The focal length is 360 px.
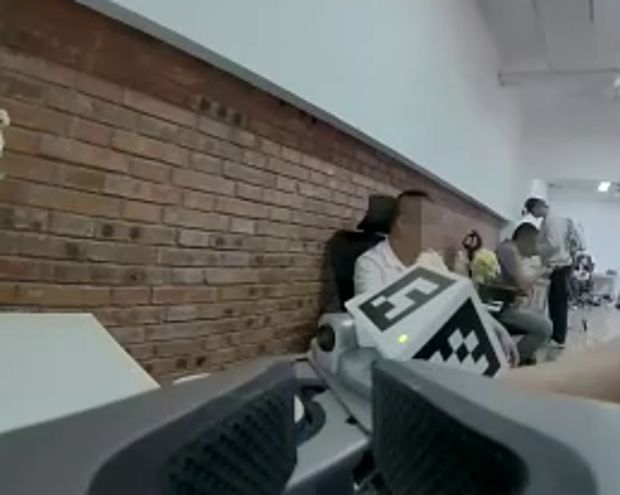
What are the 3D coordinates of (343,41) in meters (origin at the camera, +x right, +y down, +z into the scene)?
(0.118, -0.765, 1.204)

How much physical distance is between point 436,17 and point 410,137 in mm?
815

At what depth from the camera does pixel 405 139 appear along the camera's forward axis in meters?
1.714

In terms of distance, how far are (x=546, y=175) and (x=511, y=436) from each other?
5.145 m

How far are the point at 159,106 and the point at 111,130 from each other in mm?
149

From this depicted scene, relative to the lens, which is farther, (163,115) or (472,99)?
(472,99)

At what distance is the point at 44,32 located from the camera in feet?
2.047

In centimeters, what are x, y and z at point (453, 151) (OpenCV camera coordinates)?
(97.4, -63.8, 226.9)

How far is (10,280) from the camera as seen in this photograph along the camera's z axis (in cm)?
71.1

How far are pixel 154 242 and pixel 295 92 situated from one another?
62.9cm

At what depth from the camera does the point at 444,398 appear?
0.287 ft

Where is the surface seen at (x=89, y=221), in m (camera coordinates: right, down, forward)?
(-0.545, -0.053, 0.828)

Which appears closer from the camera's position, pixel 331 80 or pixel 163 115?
pixel 163 115

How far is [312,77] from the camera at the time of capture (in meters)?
1.128

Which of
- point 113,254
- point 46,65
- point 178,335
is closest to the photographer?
point 46,65

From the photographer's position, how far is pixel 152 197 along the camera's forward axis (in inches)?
37.18

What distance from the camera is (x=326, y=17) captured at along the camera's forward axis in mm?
1113

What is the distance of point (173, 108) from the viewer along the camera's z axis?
0.927 meters

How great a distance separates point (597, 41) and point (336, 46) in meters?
2.321

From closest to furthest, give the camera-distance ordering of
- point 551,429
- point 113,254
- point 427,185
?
point 551,429 < point 113,254 < point 427,185

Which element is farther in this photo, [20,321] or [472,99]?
[472,99]

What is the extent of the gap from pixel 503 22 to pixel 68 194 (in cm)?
339.8

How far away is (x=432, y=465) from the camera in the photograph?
0.087 metres
